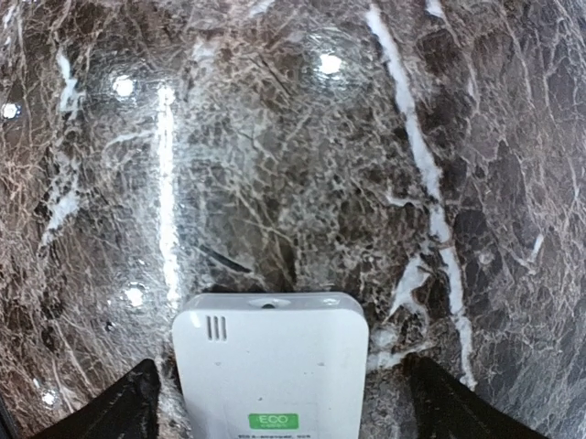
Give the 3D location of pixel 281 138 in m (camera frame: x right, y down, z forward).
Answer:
(-0.001, -0.024, 0.091)

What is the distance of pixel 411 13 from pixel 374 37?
0.062 feet

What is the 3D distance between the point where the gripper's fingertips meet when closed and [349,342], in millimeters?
30

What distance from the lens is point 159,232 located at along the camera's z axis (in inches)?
3.72

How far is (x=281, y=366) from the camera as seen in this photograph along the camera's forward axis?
0.079 metres

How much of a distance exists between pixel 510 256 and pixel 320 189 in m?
0.074

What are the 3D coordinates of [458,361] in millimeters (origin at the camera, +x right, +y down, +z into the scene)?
(64, 52, 96)

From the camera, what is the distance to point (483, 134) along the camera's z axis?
88 millimetres

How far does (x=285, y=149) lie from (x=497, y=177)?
73 millimetres

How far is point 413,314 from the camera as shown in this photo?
9.5 cm

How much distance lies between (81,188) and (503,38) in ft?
0.536

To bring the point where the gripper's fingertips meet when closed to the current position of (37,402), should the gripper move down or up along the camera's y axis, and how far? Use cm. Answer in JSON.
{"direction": "down", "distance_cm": 4.0}

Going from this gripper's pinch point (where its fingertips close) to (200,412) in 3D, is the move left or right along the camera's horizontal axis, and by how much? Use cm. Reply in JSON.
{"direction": "left", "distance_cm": 2.6}

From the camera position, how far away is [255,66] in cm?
8.9

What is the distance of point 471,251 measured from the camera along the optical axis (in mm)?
92

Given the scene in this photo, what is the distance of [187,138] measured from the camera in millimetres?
91

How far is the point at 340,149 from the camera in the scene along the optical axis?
91mm

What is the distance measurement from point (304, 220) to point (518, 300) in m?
0.088

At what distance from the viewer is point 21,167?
9.4 centimetres

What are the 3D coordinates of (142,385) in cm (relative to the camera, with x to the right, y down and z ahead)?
(-4.0, 4.6, 7.4)

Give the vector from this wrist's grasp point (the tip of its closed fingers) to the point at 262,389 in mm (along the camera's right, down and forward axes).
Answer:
(-7, -4, -14)

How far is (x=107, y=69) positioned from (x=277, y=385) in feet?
0.382
